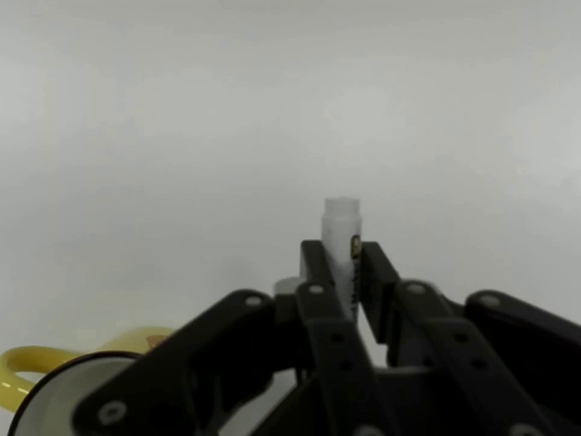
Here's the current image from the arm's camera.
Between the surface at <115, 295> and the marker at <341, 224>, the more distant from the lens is the surface at <115, 295>.
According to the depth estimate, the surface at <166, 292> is 277mm from the camera.
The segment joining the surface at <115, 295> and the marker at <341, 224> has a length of 175mm.
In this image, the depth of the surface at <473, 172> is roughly 296mm.
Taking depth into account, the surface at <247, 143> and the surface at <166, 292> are 108mm apart.
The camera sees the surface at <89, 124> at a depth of 274mm.
